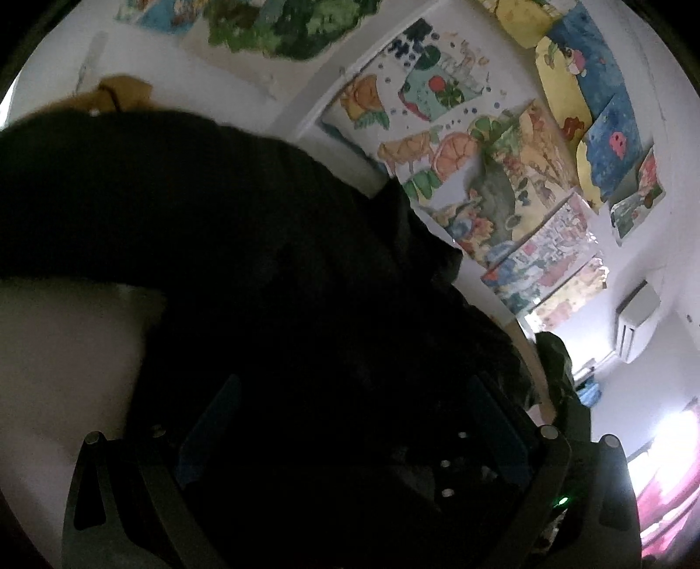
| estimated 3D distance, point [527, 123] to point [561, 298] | 0.661 m |
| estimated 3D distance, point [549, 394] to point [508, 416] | 0.680 m |
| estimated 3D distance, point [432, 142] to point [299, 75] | 0.252 m |
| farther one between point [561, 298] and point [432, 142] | Point [561, 298] |
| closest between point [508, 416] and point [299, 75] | Point [508, 416] |
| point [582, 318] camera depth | 0.869 m |
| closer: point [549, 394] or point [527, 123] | Point [527, 123] |
